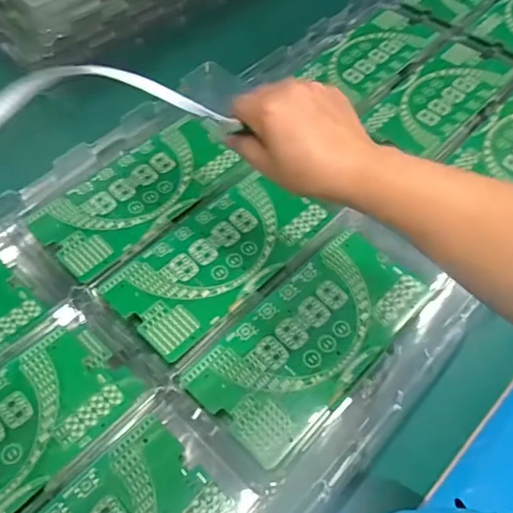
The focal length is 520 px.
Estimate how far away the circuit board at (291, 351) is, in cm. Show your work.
Edge pixels: (229, 429), (397, 264)
Physical size ≈ 22.7 cm
Size in the image = √((397 − 229)² + (429 − 264)²) = 235 px
Distance = focal length × physical size / size in the image = 520 × 22.7 / 235 = 50.2 cm
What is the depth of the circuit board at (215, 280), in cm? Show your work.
Edge pixels: (156, 352), (324, 205)
Physical size ≈ 23.7 cm
Size in the image = √((324 − 156)² + (352 − 205)²) = 223 px
Distance = focal length × physical size / size in the image = 520 × 23.7 / 223 = 55.3 cm
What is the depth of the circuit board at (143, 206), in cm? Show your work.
Edge pixels: (53, 252), (208, 137)
Physical size ≈ 22.2 cm
Size in the image = √((208 − 53)² + (252 − 137)²) = 193 px
Distance = focal length × physical size / size in the image = 520 × 22.2 / 193 = 59.8 cm
